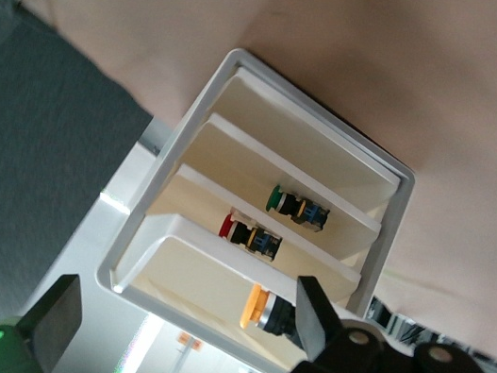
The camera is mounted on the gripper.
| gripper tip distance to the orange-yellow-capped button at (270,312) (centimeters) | 14 |
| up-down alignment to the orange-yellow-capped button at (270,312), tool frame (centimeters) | 7 down |
